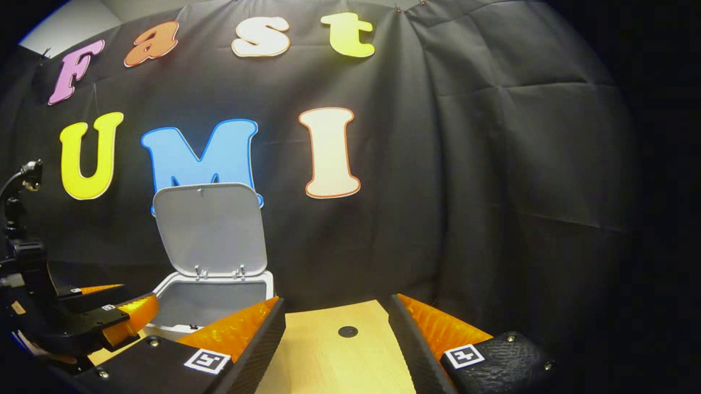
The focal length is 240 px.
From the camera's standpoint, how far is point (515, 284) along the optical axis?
534 millimetres

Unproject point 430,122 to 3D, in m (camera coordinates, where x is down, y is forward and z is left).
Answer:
(-0.303, 0.759, -0.290)

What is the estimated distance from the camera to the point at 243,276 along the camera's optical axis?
14.43 inches

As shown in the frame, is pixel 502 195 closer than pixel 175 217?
No

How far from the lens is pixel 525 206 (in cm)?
52.7

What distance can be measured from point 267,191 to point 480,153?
0.651 metres

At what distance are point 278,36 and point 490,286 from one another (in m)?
1.151

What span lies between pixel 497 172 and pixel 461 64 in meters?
0.454

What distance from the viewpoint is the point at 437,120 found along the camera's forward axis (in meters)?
0.767

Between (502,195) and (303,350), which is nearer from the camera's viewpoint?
(303,350)

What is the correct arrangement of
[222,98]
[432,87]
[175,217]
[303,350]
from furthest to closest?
[432,87]
[222,98]
[303,350]
[175,217]

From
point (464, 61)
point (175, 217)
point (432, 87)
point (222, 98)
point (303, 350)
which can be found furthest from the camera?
point (432, 87)

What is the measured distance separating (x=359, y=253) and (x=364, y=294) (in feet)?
0.603

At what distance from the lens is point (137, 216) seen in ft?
1.518

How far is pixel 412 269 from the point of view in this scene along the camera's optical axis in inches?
31.34

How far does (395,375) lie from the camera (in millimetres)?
356

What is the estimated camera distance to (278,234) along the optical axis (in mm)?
632

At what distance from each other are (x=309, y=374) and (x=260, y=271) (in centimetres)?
29.8

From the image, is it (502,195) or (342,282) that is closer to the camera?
(502,195)

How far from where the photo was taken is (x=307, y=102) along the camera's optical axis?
0.622 metres

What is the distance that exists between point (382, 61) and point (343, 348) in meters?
1.009

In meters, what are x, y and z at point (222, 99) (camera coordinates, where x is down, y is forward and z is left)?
(-0.319, 0.534, 0.355)

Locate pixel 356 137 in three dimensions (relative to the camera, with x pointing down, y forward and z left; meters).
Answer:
(-0.202, 0.685, -0.019)
